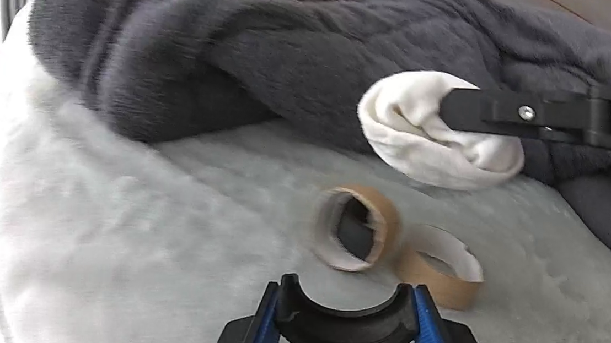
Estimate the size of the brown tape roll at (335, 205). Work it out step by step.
Actual size ≈ 4.9 cm
Opposite edges: (349, 271), (362, 185)
Size in pixels = √((362 - 349)² + (271 - 185)²) = 87 px
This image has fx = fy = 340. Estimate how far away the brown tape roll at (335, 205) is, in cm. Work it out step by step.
Distance = focal length · actual size / size in pixels = 340 · 4.9 / 87 = 19.1 cm
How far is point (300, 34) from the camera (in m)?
0.22
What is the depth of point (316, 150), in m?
0.28
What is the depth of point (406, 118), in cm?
13.8
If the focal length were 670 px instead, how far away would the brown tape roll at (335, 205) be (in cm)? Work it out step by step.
Distance = focal length · actual size / size in pixels = 670 · 4.9 / 87 = 37.7 cm
